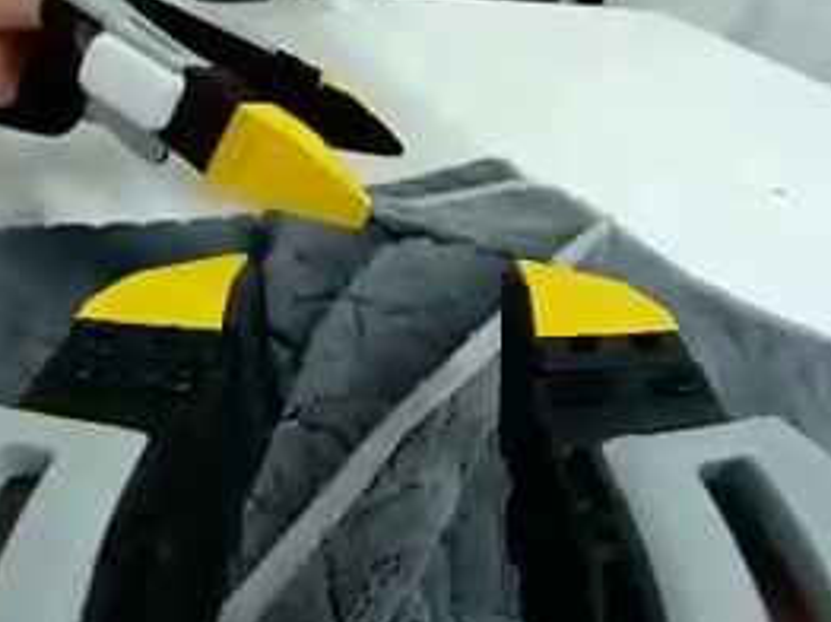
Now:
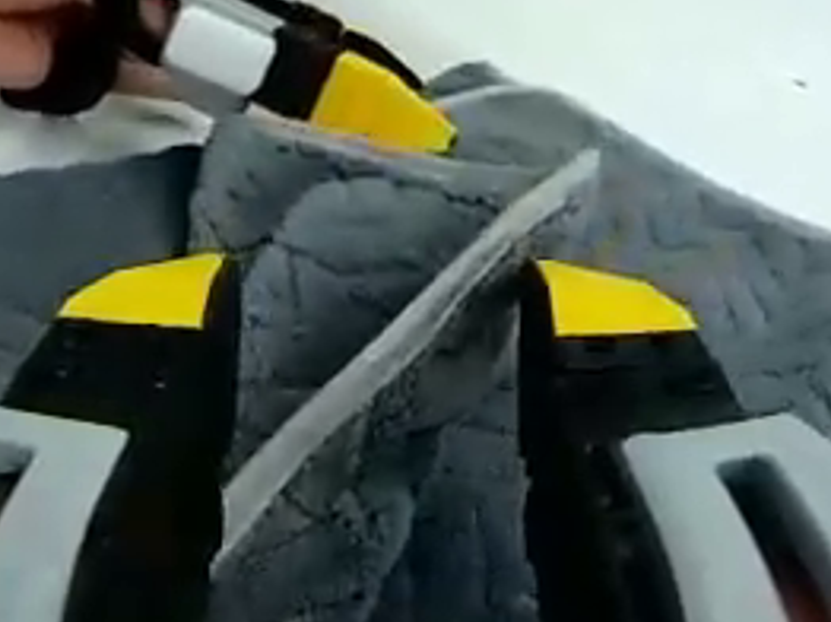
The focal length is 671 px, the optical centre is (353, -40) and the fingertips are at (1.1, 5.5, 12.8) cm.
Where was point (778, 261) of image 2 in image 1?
[744, 344]
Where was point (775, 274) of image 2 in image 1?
[740, 353]
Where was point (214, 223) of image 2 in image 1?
[281, 278]
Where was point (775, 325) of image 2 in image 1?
[735, 390]
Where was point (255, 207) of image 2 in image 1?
[319, 267]
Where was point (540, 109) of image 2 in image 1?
[550, 204]
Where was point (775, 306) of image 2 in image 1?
[736, 377]
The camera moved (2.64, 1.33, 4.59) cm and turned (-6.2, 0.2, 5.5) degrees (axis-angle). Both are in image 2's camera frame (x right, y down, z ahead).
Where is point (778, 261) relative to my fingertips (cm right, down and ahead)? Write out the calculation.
Same point in image 1: (744, 344)
Lens distortion: too large to triangulate
Depth ≈ 18.2 cm
Right of the camera ≈ 14.8 cm
Down from the camera ≈ 10.5 cm
Offset = (right, down, depth) - fingertips = (14.8, 10.5, 18.2) - (1.1, 5.5, 12.8) = (13.7, 5.0, 5.4) cm
If I closed now, would that point be between the fingertips? no
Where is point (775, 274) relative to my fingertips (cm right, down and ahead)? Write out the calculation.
Same point in image 1: (740, 353)
Lens distortion: too large to triangulate
Depth ≈ 17.7 cm
Right of the camera ≈ 14.4 cm
Down from the camera ≈ 10.7 cm
Offset = (right, down, depth) - fingertips = (14.4, 10.7, 17.7) - (1.1, 5.5, 12.8) = (13.3, 5.2, 4.9) cm
If I closed now, would that point be between the fingertips? no
